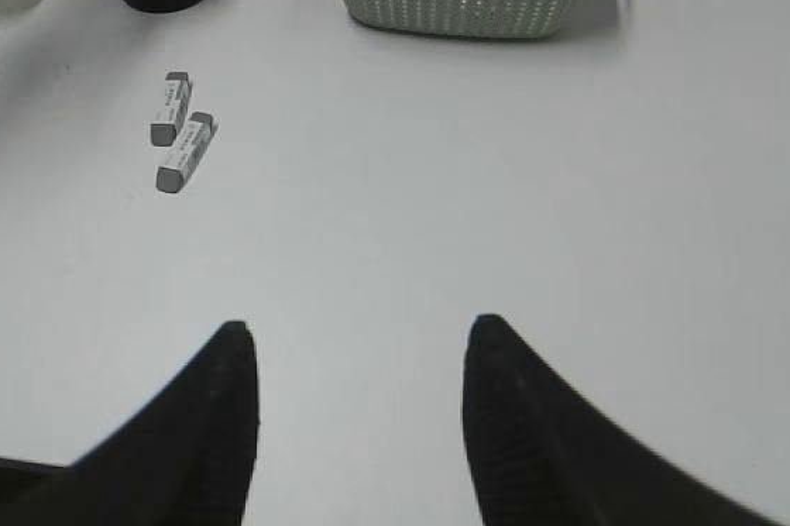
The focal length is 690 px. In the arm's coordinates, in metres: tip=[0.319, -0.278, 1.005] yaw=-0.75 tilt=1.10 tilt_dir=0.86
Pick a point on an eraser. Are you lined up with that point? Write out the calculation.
Eraser: pixel (165, 127)
Spot straight below the gripper: below the picture
Gap right in the picture: about -0.135 m
Gap up in the picture: about 0.277 m
Picture right, in the arm's axes = (cos(yaw), sin(yaw)) = (cos(-0.75), sin(-0.75)) = (0.732, -0.682)
Picture up, in the arm's axes = (-sin(yaw), cos(yaw)) = (0.682, 0.732)
Move = gap right * picture right + gap up * picture up = -0.135 * (0.732, -0.682) + 0.277 * (0.682, 0.732) = (0.090, 0.295) m
New position = tip + move = (0.319, -0.278) + (0.090, 0.295) = (0.409, 0.017) m
Distance to move = sqrt(0.090^2 + 0.295^2) = 0.308 m
Lined up (within 0.02 m)? 0.308 >= 0.02, so no
